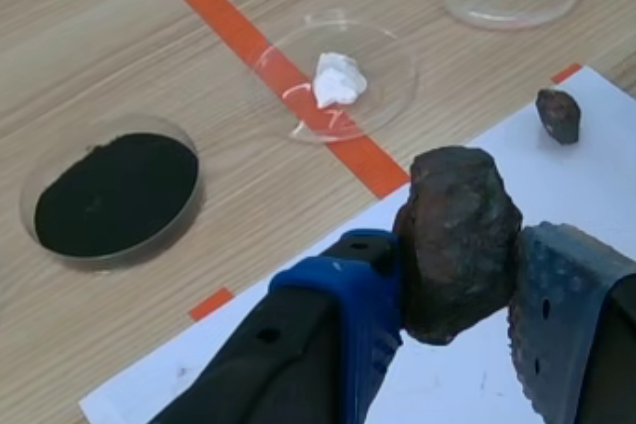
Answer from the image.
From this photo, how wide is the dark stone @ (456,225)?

2.2 cm

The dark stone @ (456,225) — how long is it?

3.6 cm

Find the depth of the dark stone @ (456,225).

13.6 cm

